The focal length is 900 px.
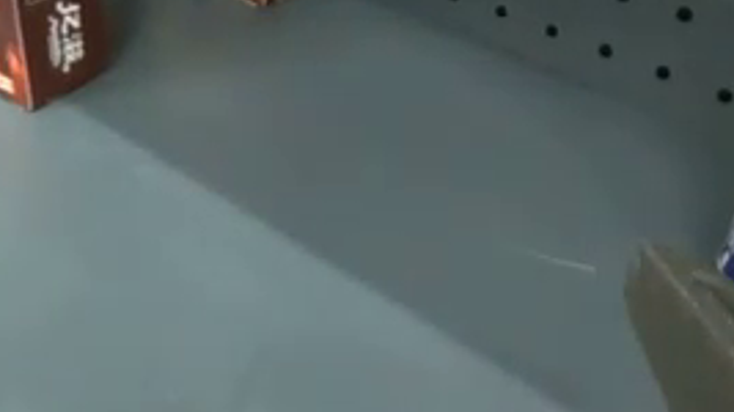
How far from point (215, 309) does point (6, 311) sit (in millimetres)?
60

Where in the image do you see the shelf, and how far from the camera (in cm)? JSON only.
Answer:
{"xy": [394, 402], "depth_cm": 23.4}

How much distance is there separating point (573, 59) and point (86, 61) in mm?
188

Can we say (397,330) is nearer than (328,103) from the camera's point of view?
Yes

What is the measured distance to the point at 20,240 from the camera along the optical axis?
26.7 cm

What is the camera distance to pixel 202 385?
0.754ft

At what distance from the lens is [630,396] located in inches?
9.73

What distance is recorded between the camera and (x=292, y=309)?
10.12 inches

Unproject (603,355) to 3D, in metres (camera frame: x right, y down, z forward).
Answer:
(0.064, 0.042, 0.258)

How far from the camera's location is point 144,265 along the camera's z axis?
26.4cm

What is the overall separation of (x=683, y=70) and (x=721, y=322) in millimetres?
255

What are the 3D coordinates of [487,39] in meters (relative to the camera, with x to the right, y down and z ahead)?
(0.048, -0.068, 0.394)

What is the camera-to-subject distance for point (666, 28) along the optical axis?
345mm

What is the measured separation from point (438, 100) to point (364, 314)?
0.12 m

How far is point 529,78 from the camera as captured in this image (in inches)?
14.85

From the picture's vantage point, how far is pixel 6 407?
0.21 metres

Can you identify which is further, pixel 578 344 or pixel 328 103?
pixel 328 103
